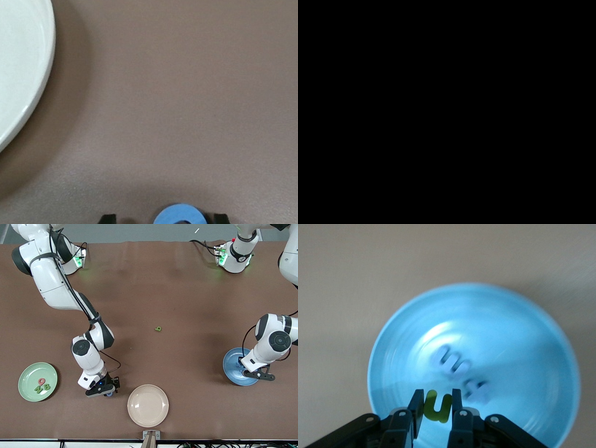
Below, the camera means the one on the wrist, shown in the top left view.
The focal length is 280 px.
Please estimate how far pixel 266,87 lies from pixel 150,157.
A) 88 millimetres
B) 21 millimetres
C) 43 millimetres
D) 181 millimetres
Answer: A
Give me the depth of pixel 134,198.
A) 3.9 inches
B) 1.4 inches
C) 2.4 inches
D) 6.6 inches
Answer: D
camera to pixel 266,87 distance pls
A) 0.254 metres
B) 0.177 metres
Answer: B
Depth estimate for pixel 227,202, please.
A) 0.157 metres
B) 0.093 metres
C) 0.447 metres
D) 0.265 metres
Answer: A
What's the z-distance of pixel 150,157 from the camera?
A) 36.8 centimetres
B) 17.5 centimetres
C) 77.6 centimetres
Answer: B
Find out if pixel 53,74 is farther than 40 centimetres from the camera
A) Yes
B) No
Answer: B
